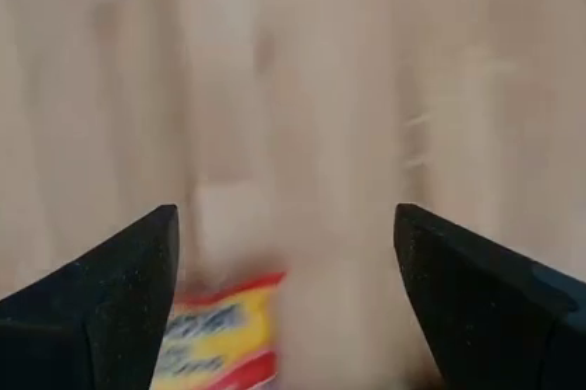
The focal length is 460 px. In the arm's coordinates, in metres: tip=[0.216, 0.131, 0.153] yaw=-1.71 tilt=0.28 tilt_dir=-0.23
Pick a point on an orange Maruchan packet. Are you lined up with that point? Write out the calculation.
Orange Maruchan packet: pixel (217, 351)
Spot straight below the gripper: (261, 151)
Offset right in the image ≈ -0.025 m
Offset up in the image ≈ -0.107 m
Image right, in the arm's axes = (cos(yaw), sin(yaw)) = (cos(-1.71), sin(-1.71)) = (-0.139, -0.990)
Image up, in the arm's axes = (-sin(yaw), cos(yaw)) = (0.990, -0.139)
Move = offset right * image right + offset up * image up = -0.025 * (-0.139, -0.990) + (-0.107) * (0.990, -0.139) = (-0.102, 0.040) m
Target = tip + move = (0.216, 0.131) + (-0.102, 0.040) = (0.114, 0.171) m
Distance to move = sqrt((-0.102)^2 + 0.040^2) = 0.110 m
Lined up (within 0.02 m)? 0.110 >= 0.02, so no
